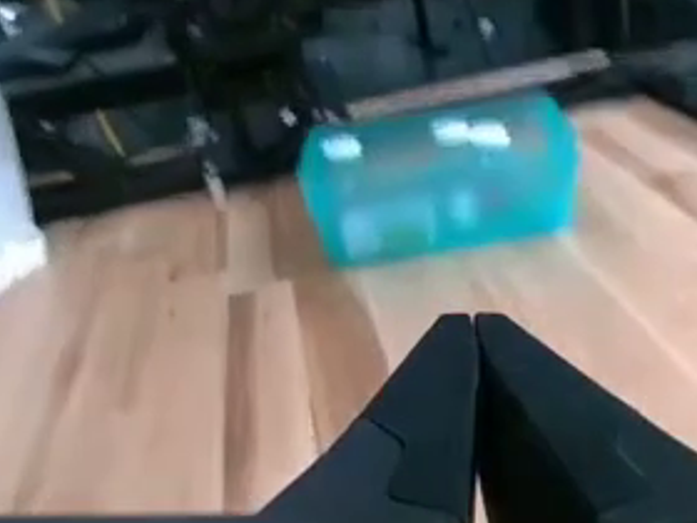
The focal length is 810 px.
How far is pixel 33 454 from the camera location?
41.0 centimetres

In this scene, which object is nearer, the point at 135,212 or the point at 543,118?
the point at 543,118

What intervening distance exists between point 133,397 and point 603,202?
331mm

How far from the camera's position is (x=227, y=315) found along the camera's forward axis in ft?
1.661

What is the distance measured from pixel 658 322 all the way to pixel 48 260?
1.490ft

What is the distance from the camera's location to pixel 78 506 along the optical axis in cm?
36.9

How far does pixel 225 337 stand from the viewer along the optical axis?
1.579 ft

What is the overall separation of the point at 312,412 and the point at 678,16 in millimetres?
3655

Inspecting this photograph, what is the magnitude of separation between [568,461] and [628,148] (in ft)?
2.012

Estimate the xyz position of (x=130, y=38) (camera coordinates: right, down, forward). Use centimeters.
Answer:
(-31.0, -32.0, 115.2)

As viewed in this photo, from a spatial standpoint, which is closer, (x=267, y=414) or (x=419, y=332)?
(x=267, y=414)

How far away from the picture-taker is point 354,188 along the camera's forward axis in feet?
1.675

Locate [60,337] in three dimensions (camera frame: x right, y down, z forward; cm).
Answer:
(-17.9, 4.7, 52.0)

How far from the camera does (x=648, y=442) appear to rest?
0.222 feet

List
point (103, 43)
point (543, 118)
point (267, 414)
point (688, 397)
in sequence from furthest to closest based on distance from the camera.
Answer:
1. point (103, 43)
2. point (543, 118)
3. point (267, 414)
4. point (688, 397)

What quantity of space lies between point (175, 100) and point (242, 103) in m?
0.382

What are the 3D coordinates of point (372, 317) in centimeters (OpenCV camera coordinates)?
(1.5, 3.2, 47.1)

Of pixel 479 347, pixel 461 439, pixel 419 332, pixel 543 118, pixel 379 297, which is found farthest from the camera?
pixel 543 118

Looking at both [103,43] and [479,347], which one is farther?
[103,43]

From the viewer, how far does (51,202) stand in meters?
0.722

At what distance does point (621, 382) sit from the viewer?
37.2cm

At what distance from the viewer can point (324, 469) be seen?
0.217 feet

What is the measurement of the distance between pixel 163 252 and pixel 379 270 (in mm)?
183
